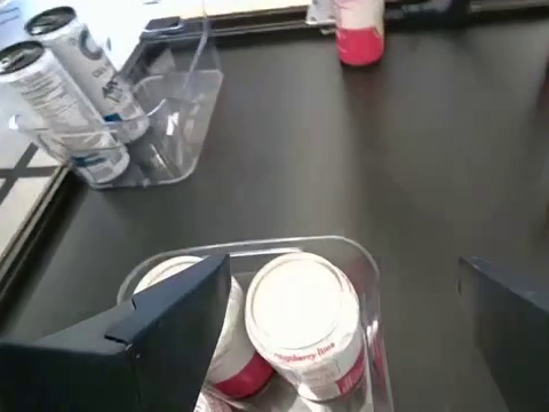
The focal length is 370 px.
<question>find the forward offset of the silver can at (54, 26) from the fingertips along the approach axis
In centimetres, please.</question>
<answer>32.5</answer>
<question>The gripper needs to line up with the silver can at (54, 26); what side-to-side move does that take, in centimetres?</question>
<answer>left 27.8</answer>
<question>By how much, and which way, is the silver-white soda can at (240, 372) off to the side of the gripper, in centimetres?</question>
<answer>left 5.6</answer>
<question>In gripper-forward terms, how far away is the silver-white soda can at (240, 372) from the tips, in centimetres?</question>
<answer>9.3</answer>
<question>How much should the hand move up or down, in its own frame, to line up with the silver-white soda can at (240, 372), in centimetres?</question>
<answer>down 12.6</answer>
